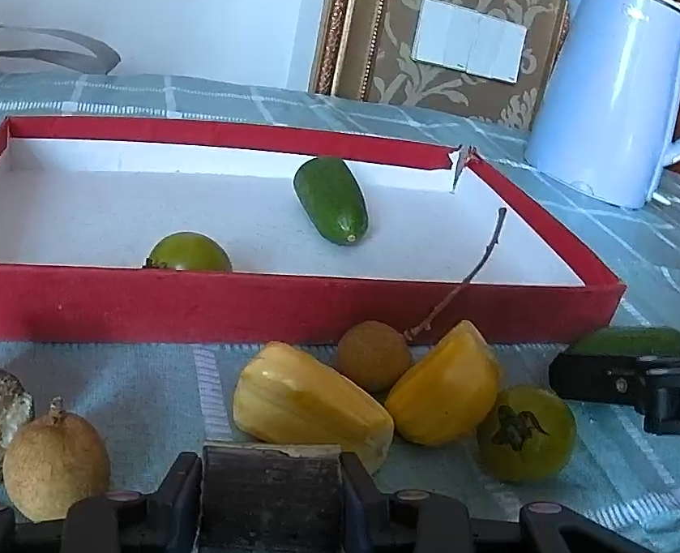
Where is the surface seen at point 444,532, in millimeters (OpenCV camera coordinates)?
(17, 39, 88)

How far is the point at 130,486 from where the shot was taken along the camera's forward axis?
0.519 feet

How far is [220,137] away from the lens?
373mm

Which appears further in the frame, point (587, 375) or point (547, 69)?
point (547, 69)

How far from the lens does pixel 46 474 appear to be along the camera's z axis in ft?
0.42

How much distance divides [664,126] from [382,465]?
21.89 inches

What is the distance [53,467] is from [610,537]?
0.12 meters

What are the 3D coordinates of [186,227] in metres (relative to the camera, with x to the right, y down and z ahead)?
(-0.078, -0.026, 0.304)

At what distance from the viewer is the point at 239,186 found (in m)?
0.37

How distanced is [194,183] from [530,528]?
0.31 metres

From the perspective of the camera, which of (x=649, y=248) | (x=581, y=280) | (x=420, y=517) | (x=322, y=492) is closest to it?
(x=420, y=517)

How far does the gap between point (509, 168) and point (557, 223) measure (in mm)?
262

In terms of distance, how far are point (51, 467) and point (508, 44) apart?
849 millimetres

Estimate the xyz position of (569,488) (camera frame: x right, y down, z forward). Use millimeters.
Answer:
(85, 75, 200)

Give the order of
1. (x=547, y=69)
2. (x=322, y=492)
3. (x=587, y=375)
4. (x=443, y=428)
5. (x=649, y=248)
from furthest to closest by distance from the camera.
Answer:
(x=547, y=69) > (x=649, y=248) > (x=587, y=375) > (x=443, y=428) > (x=322, y=492)

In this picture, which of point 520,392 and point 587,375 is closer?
point 520,392

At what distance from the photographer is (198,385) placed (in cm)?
20.5

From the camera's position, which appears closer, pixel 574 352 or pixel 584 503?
pixel 584 503

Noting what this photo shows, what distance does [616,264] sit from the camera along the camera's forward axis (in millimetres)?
424

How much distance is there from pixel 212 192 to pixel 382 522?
10.92 inches

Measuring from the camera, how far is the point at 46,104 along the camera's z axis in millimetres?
452

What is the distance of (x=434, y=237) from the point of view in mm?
364

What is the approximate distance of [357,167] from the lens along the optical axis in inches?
16.16
